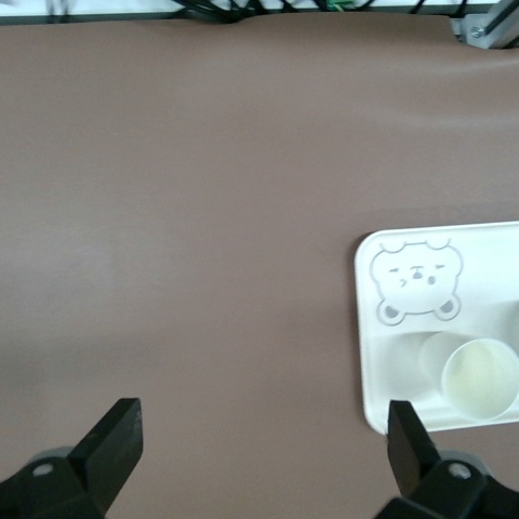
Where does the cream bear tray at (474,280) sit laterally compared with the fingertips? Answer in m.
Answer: 0.212 right
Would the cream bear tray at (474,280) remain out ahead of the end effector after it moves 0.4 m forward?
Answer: No.
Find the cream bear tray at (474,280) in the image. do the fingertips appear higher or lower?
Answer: Lower.
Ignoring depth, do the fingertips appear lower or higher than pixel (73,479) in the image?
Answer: Higher.
